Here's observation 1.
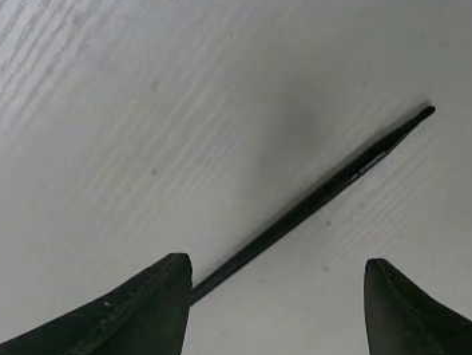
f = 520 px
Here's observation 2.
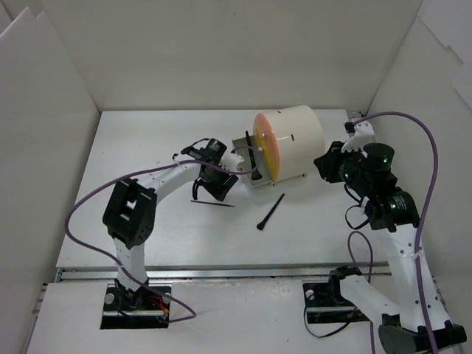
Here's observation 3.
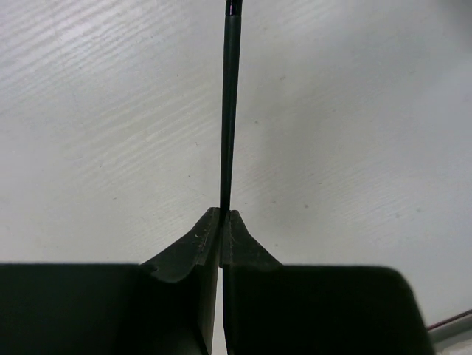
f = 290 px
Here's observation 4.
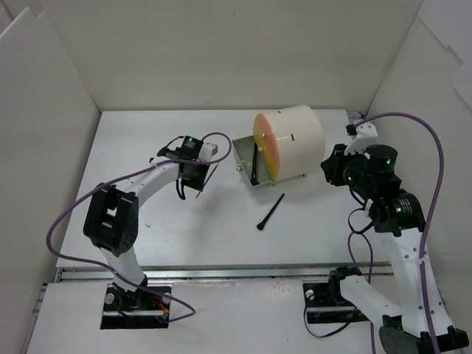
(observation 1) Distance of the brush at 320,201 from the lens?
It's roughly 18.8cm from the lens.
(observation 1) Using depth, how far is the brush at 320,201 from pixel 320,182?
Just about 0.7cm.
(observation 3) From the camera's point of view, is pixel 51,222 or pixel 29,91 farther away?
My answer is pixel 51,222.
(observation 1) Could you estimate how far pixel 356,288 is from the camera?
About 20.5cm.
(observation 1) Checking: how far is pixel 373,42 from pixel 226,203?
Around 7.5cm.
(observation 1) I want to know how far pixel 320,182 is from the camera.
18.6cm, roughly.
